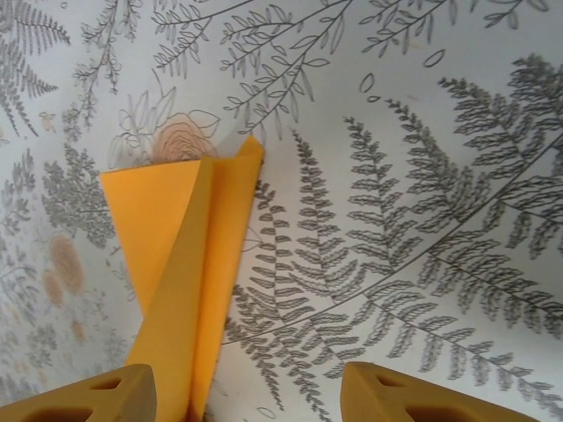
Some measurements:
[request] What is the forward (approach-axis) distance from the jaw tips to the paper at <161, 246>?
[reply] 3.5 inches.
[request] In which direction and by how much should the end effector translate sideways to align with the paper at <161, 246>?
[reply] 1.5 inches to the left.
